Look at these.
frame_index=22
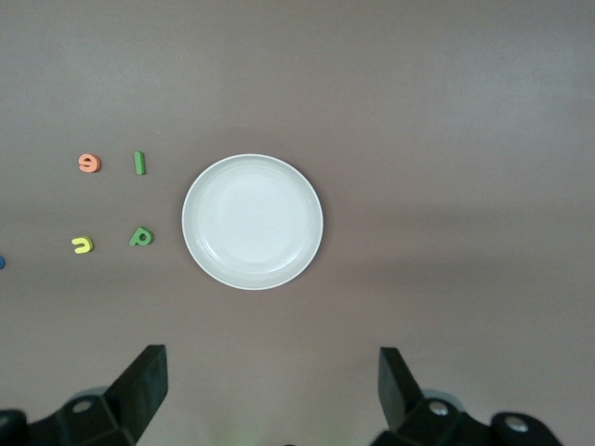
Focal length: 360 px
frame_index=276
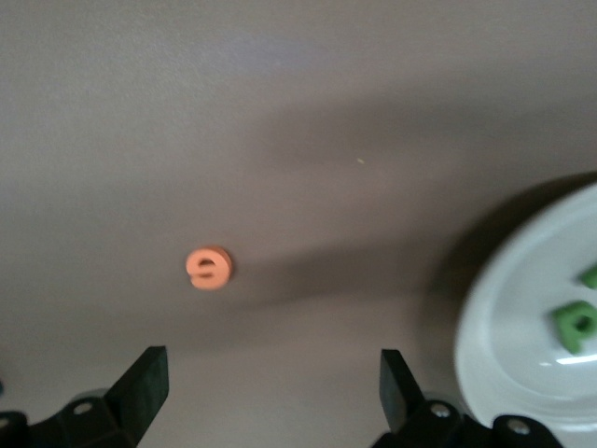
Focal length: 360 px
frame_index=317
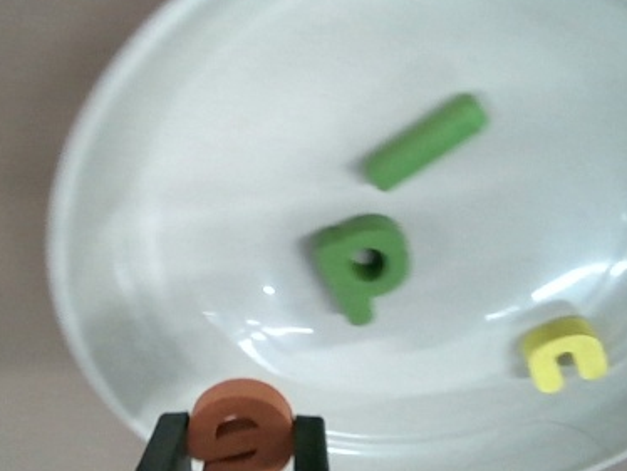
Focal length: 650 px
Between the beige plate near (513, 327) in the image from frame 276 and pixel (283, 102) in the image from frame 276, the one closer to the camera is pixel (283, 102) in the image from frame 276.
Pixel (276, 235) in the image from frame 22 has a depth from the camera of fifty-three centimetres.
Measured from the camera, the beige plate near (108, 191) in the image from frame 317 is fifteen centimetres away.
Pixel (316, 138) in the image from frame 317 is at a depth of sixteen centimetres.
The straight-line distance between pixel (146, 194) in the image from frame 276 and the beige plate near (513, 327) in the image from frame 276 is twenty-four centimetres.
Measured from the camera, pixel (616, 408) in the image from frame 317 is twenty-two centimetres away.
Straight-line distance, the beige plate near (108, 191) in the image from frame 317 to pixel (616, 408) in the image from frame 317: eighteen centimetres.
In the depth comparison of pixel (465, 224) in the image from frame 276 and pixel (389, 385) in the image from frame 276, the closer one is pixel (389, 385) in the image from frame 276.
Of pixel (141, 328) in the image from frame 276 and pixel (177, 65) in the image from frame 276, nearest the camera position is pixel (177, 65) in the image from frame 276.
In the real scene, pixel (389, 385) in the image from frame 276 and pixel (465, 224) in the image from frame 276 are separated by twelve centimetres, point to point.
